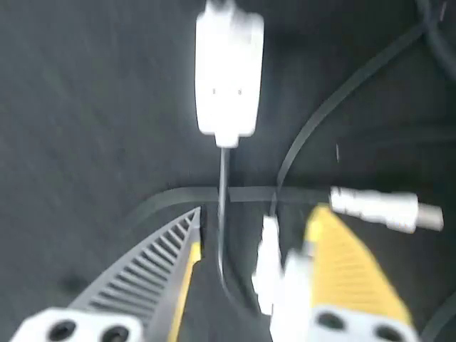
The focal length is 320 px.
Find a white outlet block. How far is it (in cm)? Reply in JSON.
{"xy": [228, 70], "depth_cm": 12.9}
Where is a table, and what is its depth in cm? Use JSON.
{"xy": [85, 107], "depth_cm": 16.6}
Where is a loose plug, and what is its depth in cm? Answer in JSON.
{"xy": [385, 210], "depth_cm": 16.2}
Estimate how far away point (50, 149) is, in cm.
17.6
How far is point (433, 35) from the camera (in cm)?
14.6
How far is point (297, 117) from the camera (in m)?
0.163
